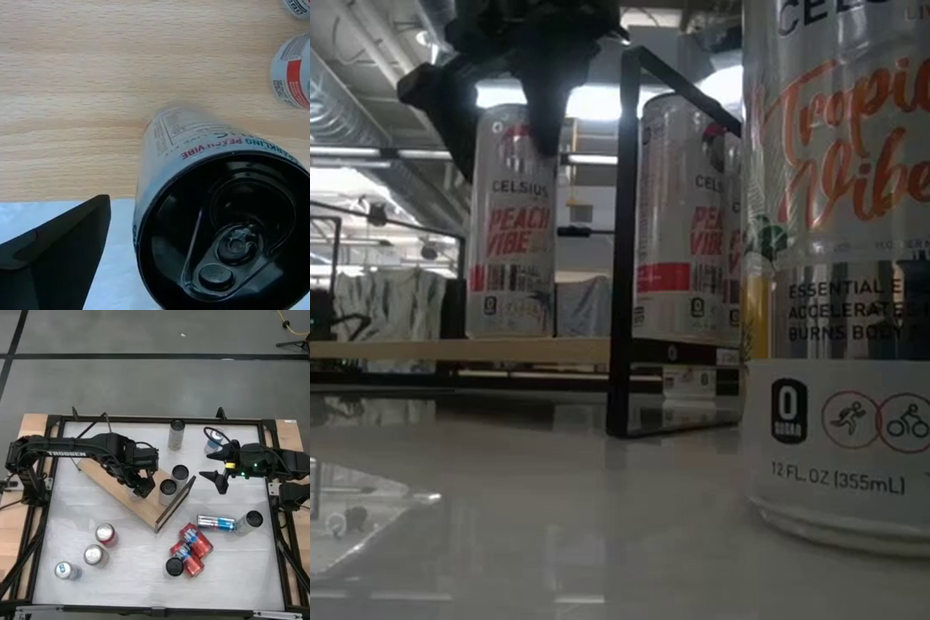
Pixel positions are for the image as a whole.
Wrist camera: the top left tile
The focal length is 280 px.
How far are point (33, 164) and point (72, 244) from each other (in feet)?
0.54

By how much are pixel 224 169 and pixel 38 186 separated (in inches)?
7.33

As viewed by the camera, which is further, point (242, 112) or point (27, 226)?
point (27, 226)

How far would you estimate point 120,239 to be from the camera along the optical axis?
0.29 meters

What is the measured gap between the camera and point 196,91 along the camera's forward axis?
214mm

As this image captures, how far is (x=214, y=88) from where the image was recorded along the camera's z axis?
214 mm

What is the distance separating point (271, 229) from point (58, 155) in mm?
178

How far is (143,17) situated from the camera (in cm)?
20.0

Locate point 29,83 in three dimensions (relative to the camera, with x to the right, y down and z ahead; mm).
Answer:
(-91, -52, 209)

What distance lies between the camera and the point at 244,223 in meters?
0.09

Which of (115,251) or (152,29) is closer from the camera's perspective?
(152,29)

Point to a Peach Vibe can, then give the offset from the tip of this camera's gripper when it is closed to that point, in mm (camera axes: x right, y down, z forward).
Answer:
(227, 219), offset (6, 0, -22)

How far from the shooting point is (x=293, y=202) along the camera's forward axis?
85 mm

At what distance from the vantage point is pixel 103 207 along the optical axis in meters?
0.10

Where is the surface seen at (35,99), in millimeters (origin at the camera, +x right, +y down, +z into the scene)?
(-88, -41, 212)

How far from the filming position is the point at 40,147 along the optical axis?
8.72 inches

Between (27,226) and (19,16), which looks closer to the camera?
(19,16)

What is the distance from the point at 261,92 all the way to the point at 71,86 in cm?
14.6
